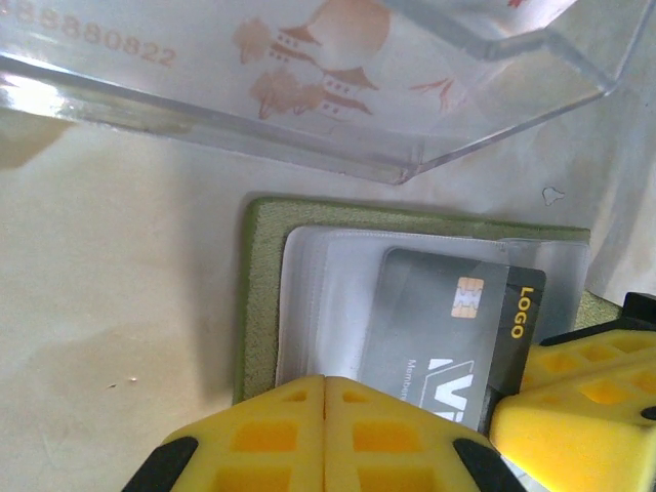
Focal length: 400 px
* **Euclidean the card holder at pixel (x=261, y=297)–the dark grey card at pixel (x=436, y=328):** 5 cm.
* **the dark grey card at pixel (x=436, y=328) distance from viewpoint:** 10 cm.
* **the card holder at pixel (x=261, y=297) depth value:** 8 cm.
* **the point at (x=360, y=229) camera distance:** 9 cm.
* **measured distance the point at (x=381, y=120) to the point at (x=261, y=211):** 3 cm.
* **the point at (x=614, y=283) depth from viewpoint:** 20 cm.
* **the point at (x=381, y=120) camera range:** 8 cm.
